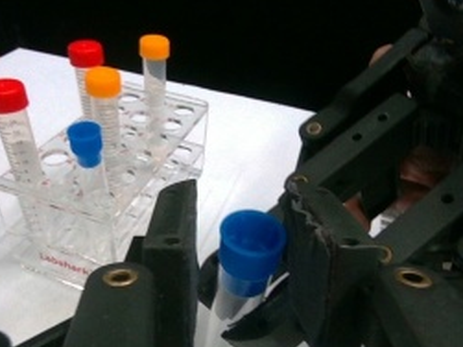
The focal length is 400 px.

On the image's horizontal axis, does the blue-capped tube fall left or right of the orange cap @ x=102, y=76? Right
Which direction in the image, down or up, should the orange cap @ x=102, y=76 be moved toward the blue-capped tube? Down
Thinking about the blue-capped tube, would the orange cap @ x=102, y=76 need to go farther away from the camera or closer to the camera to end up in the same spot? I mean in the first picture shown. Closer
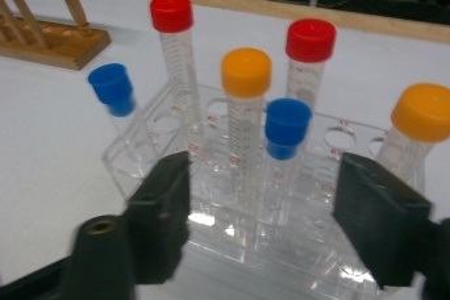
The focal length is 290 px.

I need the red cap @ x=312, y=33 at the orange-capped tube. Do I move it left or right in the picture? Right
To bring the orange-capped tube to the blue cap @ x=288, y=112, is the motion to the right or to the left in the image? Left
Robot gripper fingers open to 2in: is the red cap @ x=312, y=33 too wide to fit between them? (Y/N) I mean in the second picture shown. N
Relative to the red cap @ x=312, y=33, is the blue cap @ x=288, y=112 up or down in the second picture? Down
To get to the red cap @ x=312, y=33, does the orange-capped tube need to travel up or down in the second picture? Up
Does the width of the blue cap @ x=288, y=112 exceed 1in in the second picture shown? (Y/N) N
